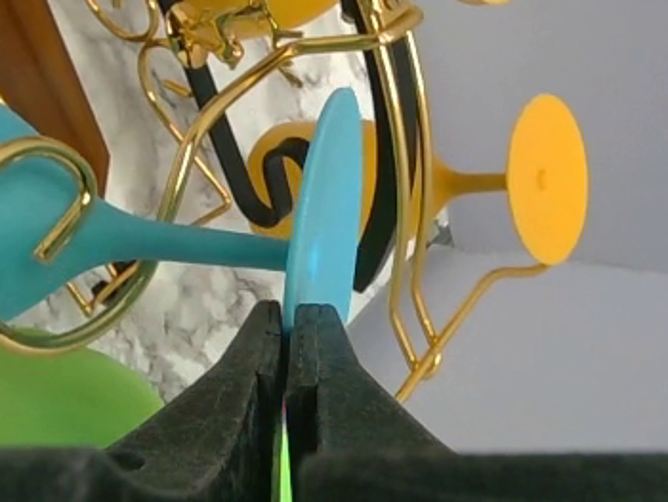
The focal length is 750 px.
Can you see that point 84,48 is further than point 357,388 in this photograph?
Yes

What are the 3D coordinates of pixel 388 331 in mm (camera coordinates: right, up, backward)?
(52, -76, -724)

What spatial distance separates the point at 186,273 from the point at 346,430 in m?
0.463

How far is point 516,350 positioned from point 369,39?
50.8cm

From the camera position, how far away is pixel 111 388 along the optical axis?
0.274 meters

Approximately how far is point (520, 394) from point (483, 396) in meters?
0.030

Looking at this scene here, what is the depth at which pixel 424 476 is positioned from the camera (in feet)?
0.112

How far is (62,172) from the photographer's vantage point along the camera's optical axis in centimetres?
16.7

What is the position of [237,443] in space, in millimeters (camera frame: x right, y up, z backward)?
(-10, -20, -80)

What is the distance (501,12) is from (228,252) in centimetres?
52.7

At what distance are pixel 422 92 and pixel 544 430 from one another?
0.426 meters

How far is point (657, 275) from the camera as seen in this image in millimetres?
687

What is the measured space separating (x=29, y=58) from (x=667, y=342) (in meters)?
0.521

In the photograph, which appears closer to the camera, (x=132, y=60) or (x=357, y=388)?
(x=357, y=388)

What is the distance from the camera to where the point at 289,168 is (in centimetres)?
27.3

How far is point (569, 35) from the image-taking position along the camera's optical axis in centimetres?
60.3

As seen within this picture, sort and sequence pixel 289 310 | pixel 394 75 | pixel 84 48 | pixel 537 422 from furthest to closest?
pixel 537 422 > pixel 84 48 > pixel 394 75 > pixel 289 310

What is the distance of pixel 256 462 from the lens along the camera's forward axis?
0.073 m

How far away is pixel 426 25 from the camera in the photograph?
0.675 meters

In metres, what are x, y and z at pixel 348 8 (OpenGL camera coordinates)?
(0.004, 0.067, -0.206)

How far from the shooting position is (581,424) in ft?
1.893

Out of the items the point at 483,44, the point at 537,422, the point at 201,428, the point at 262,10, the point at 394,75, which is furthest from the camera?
the point at 483,44

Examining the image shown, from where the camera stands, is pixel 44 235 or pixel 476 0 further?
pixel 476 0
